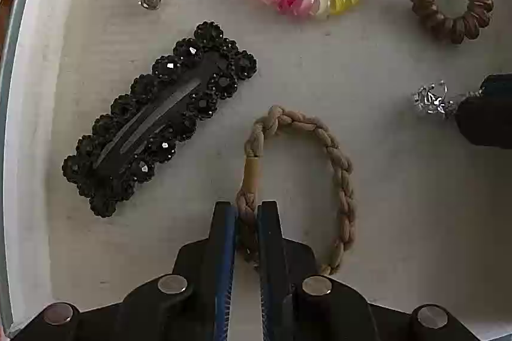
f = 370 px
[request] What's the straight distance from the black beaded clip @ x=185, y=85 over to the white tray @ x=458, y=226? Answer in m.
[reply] roughly 0.12 m
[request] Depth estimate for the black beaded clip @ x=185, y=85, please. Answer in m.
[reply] Looks like 0.13 m.
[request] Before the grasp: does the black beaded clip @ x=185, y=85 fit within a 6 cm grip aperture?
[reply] yep
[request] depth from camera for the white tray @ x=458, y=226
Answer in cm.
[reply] Depth: 13 cm.
